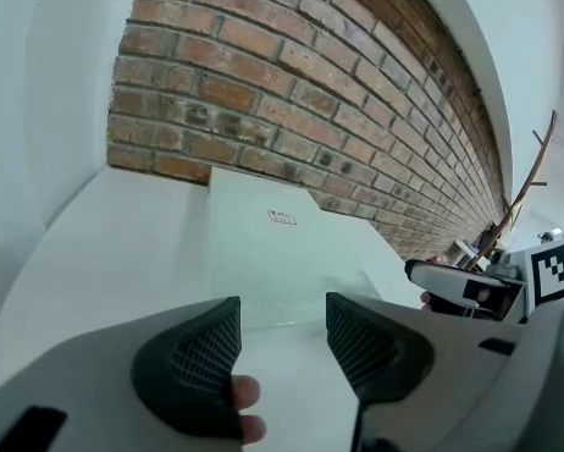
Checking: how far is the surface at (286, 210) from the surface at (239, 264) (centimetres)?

15.3 centimetres

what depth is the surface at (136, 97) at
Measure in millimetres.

237 millimetres

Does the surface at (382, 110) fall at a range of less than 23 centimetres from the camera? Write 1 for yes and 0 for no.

0

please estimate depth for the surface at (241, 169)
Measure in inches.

15.8 inches

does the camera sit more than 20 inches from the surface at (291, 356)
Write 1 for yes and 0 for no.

0

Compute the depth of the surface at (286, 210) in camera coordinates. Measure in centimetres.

32.7 centimetres

